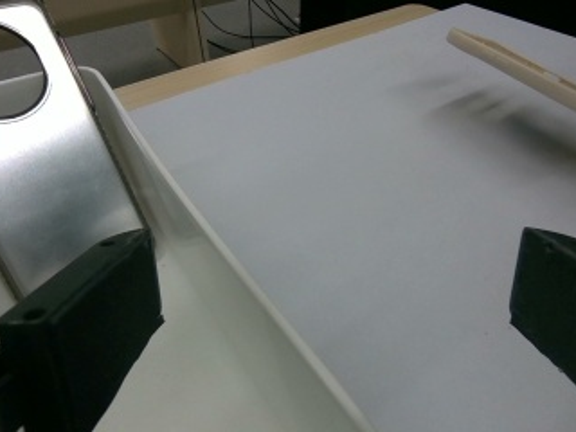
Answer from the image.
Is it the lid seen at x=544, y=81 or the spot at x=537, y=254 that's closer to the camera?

spot at x=537, y=254

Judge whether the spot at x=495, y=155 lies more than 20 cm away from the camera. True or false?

True

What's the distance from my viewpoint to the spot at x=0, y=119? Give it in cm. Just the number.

21.8

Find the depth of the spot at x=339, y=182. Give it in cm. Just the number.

30.1

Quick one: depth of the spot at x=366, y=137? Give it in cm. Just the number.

34.4

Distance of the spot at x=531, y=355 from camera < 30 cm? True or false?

True

